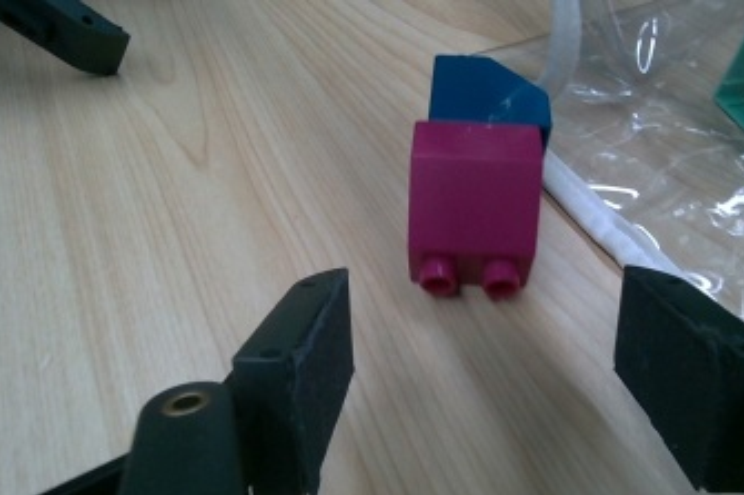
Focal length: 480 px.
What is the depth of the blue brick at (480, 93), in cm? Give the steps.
Physical span ≈ 3.2 cm
Endpoints: (434, 83), (550, 110)
Span in the image = √((550 - 434)² + (110 - 83)²) = 119 px
Distance from the camera = focal length × physical span / span in the image = 480 × 3.2 / 119 = 12.9 cm
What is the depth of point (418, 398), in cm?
11.4
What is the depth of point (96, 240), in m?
0.137
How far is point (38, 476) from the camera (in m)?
0.102
